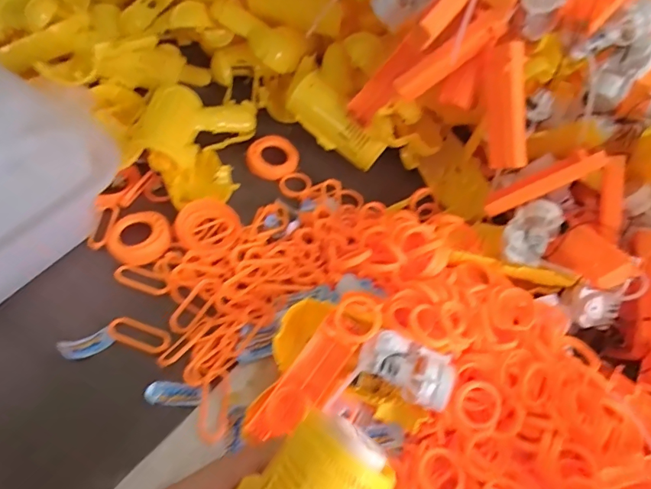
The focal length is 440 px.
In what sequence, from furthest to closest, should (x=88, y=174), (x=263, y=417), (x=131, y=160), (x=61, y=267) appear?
(x=131, y=160) → (x=61, y=267) → (x=88, y=174) → (x=263, y=417)

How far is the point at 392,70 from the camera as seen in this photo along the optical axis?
0.442 meters

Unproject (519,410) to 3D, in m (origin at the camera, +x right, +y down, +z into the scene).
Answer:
(0.147, 0.126, 0.333)

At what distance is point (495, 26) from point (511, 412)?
32.4 centimetres

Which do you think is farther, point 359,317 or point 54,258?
point 54,258

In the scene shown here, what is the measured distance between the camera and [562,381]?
13.53 inches

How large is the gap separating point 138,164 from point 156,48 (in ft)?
0.522

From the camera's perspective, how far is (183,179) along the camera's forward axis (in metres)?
0.470

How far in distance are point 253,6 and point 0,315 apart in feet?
1.377

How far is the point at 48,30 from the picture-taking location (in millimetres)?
468

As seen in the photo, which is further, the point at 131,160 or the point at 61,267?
the point at 131,160

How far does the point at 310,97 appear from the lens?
49.7 centimetres

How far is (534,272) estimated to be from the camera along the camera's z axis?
15.11 inches

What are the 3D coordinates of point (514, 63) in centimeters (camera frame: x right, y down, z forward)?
(16.6, -15.9, 38.7)

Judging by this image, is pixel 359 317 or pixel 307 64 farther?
pixel 307 64

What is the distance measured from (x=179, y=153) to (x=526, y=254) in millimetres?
346

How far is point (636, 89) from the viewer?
39.1 cm

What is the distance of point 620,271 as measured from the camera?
0.351 meters

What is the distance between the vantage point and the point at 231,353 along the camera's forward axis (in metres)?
0.368

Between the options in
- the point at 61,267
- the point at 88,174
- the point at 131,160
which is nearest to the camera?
the point at 88,174

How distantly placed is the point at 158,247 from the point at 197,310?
0.076 m

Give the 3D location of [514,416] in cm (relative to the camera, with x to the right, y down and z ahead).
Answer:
(14.4, 13.0, 33.4)

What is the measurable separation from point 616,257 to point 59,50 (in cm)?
60.8
